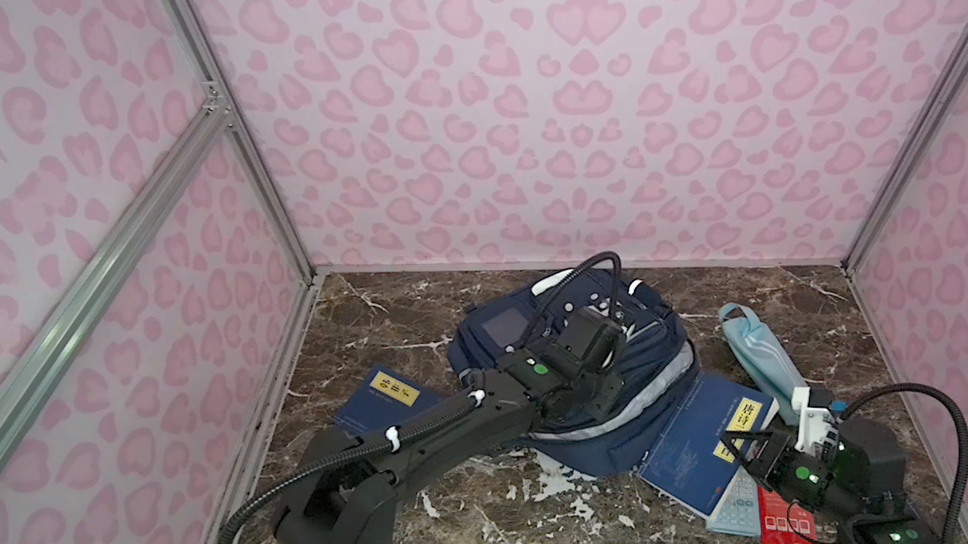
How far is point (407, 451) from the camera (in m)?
0.491
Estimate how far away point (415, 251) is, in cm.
124.8
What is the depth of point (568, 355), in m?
0.657
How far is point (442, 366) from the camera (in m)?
1.073
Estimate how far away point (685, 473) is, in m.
0.798
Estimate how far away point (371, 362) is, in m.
1.076
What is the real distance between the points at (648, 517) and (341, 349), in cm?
64.3
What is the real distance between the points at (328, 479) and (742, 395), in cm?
56.4
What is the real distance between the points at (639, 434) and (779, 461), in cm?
20.1
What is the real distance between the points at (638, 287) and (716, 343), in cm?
18.5
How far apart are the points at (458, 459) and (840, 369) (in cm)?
81.1
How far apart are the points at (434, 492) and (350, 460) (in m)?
0.452
